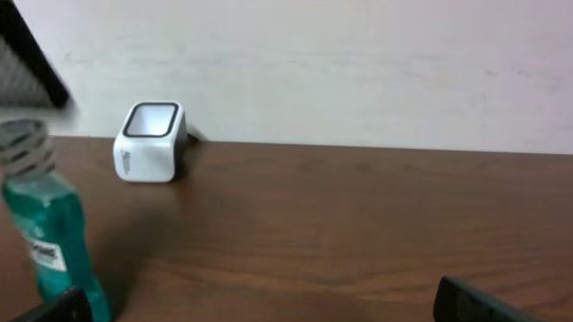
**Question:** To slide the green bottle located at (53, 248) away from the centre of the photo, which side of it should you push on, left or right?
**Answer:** right

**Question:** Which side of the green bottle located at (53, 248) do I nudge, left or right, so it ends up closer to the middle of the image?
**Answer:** left

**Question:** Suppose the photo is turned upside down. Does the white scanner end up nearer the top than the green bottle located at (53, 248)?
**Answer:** no

